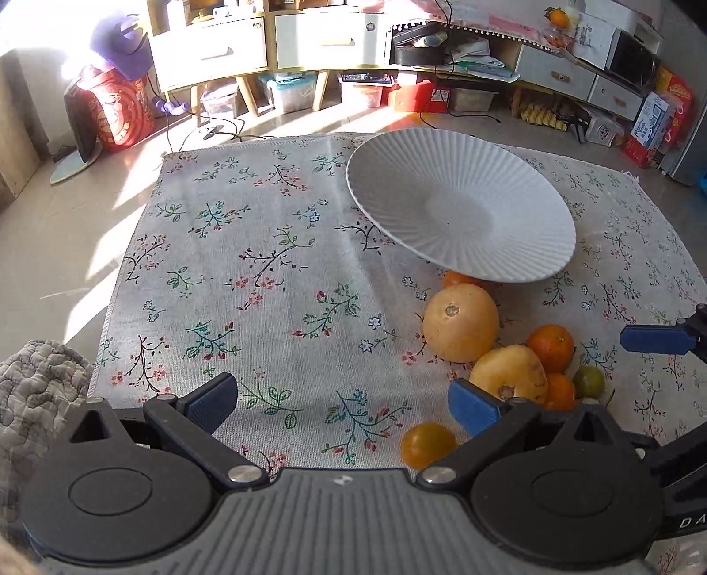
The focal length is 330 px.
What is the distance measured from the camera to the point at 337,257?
252mm

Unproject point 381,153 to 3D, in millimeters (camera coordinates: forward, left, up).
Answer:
(290, -36, 142)

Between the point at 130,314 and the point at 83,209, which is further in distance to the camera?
the point at 83,209

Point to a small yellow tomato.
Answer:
(427, 445)

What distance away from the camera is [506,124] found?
3.646 ft

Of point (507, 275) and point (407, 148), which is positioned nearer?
point (507, 275)

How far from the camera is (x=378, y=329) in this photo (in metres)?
0.220

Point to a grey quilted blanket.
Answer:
(40, 385)

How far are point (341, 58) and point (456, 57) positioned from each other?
0.430m

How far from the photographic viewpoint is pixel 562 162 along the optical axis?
0.382 meters

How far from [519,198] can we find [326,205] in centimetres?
19.2

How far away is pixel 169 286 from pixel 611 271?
0.427 m

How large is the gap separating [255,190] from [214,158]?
9.3cm

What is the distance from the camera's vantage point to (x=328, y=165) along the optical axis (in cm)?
31.6

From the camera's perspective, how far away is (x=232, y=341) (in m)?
0.210

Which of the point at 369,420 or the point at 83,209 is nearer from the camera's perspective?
the point at 369,420

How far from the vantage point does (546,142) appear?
107.7cm

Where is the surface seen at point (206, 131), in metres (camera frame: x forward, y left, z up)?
(0.978, 0.484, 0.607)

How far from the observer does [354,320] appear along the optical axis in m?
0.224
